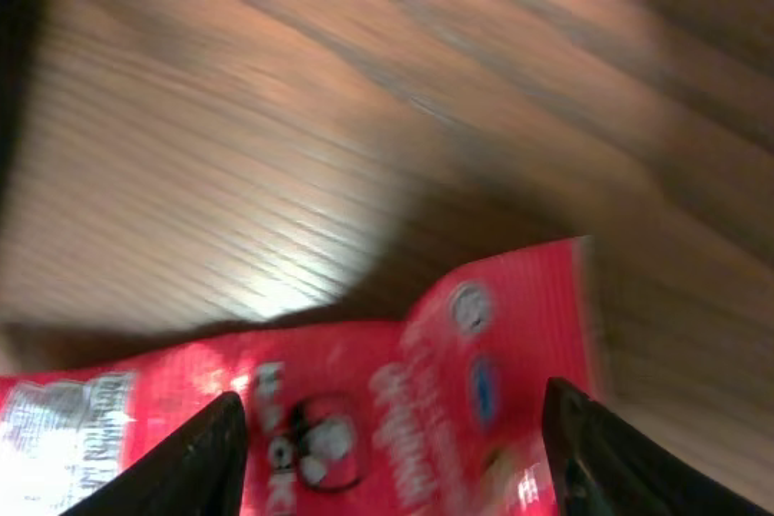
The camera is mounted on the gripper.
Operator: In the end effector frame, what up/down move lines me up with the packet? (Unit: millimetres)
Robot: 3 mm up.
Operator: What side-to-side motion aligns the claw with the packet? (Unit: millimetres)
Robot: 2 mm right.
